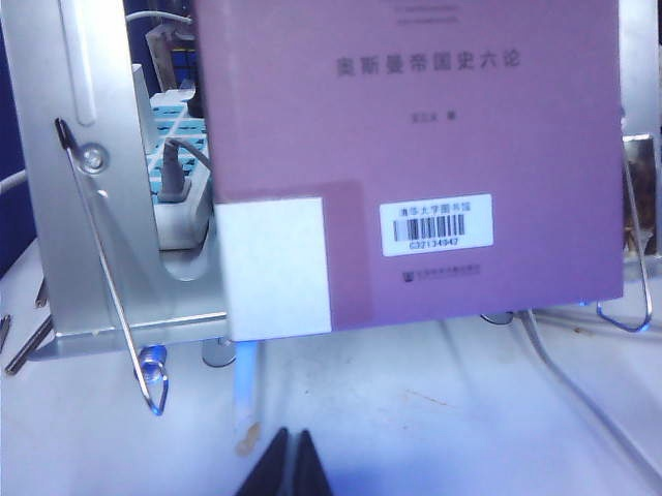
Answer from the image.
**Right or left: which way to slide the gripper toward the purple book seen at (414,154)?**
Right.

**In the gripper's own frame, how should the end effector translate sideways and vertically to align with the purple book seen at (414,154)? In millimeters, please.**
33 mm right and 31 mm up.

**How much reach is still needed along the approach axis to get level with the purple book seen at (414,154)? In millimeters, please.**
~87 mm.

